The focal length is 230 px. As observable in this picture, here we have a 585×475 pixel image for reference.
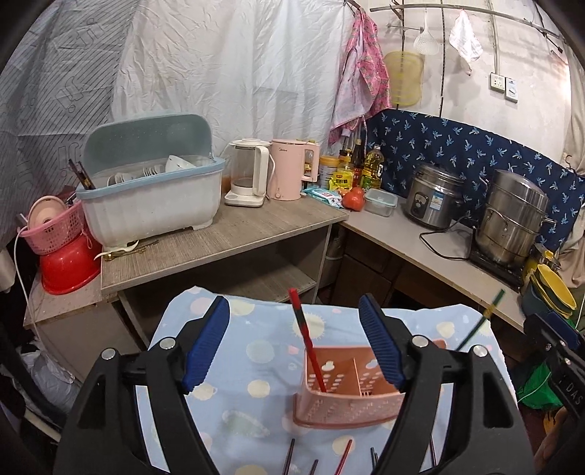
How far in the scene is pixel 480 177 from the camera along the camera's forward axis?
658 millimetres

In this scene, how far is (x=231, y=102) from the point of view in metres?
0.70

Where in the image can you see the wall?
[472, 91]

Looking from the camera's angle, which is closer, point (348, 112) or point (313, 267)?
point (313, 267)

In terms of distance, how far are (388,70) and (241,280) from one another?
1513mm

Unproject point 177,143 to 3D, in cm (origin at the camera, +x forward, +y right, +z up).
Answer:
(58.9, -35.9, 29.0)

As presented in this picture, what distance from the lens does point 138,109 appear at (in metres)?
0.51

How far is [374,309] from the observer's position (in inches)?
3.76

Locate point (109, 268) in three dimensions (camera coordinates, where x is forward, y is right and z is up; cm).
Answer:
(39.8, -43.3, -7.3)

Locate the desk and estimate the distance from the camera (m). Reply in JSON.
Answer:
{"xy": [227, 234], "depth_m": 0.602}

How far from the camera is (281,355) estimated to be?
0.35m

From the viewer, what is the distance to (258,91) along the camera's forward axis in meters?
0.78

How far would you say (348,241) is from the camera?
0.98 m

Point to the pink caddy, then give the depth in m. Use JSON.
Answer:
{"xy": [347, 406], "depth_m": 0.190}

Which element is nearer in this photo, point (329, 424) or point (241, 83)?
point (329, 424)

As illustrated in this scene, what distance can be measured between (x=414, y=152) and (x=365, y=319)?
1277 millimetres

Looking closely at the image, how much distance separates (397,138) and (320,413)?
1338 mm

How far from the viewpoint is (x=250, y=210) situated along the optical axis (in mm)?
758

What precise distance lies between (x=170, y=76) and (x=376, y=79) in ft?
3.38

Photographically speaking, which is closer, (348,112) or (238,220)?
(238,220)
